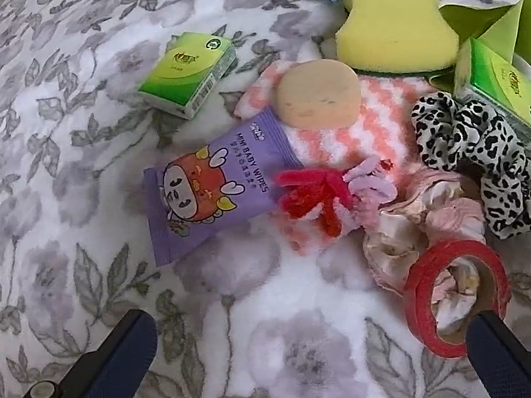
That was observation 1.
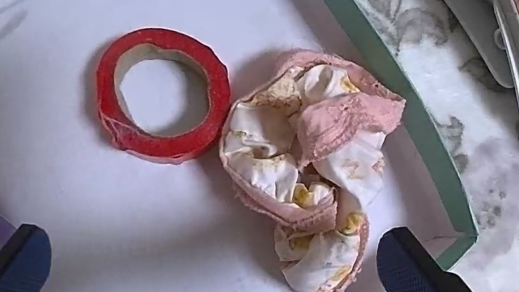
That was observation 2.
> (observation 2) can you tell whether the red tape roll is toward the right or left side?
Left
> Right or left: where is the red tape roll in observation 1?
Right
